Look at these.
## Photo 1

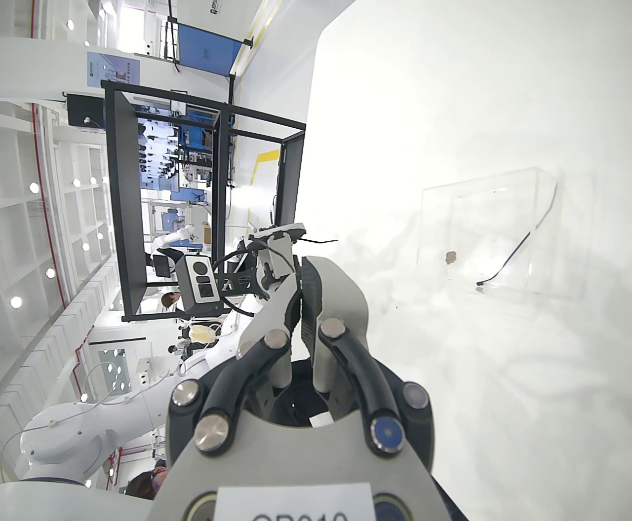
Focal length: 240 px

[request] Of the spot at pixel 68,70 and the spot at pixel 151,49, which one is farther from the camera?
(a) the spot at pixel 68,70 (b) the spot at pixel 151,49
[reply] (b) the spot at pixel 151,49
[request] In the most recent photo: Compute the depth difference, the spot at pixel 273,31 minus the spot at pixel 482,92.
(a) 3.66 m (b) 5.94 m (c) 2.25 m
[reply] (c) 2.25 m
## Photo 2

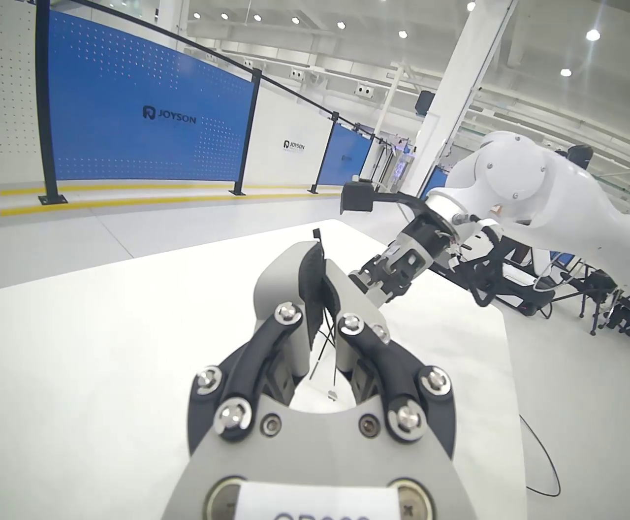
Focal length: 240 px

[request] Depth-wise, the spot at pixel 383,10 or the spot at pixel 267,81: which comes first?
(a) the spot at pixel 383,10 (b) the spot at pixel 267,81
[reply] (b) the spot at pixel 267,81
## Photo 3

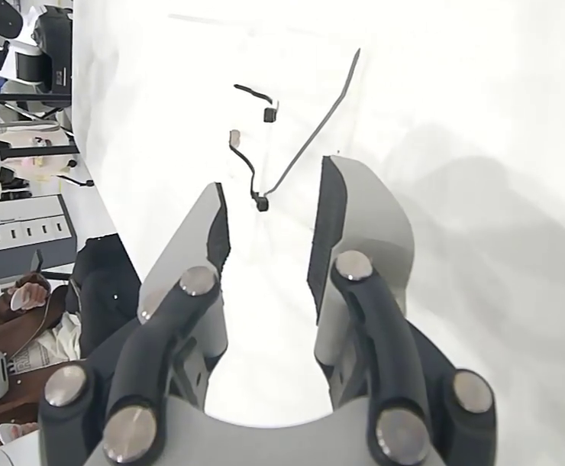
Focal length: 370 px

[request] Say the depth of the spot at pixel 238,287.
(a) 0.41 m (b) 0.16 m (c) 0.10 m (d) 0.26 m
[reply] (d) 0.26 m
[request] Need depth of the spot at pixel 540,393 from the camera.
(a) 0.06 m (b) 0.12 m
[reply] (b) 0.12 m
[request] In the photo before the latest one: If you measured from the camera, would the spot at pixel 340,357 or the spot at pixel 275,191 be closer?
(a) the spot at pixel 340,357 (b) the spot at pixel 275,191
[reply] (a) the spot at pixel 340,357
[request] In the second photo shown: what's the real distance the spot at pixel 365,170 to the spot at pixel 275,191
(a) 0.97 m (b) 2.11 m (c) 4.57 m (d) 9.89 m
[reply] (b) 2.11 m
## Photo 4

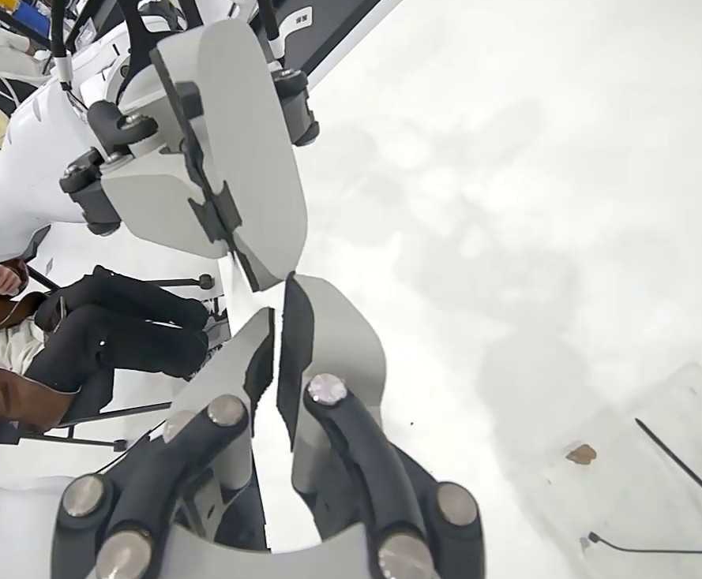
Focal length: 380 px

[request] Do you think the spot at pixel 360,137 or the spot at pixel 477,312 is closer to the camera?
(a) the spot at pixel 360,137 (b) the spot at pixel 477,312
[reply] (b) the spot at pixel 477,312
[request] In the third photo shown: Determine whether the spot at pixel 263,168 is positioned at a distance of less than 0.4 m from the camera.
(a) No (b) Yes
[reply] (b) Yes
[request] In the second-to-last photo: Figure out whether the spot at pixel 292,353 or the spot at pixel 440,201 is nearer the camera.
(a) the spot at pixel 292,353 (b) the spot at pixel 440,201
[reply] (b) the spot at pixel 440,201
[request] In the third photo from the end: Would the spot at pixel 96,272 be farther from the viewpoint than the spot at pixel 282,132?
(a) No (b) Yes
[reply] (a) No
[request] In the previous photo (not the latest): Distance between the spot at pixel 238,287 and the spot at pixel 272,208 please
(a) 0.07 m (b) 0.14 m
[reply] (a) 0.07 m
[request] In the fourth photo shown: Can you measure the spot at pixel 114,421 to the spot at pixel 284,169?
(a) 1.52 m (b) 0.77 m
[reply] (a) 1.52 m
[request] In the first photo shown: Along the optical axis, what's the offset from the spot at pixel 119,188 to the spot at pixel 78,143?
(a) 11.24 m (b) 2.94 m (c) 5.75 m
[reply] (b) 2.94 m
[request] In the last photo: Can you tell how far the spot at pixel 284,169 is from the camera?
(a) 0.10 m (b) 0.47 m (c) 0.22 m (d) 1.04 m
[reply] (a) 0.10 m
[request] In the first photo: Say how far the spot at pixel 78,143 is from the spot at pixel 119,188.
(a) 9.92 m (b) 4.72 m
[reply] (b) 4.72 m
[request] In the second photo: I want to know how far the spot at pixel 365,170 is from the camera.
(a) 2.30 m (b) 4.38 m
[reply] (b) 4.38 m
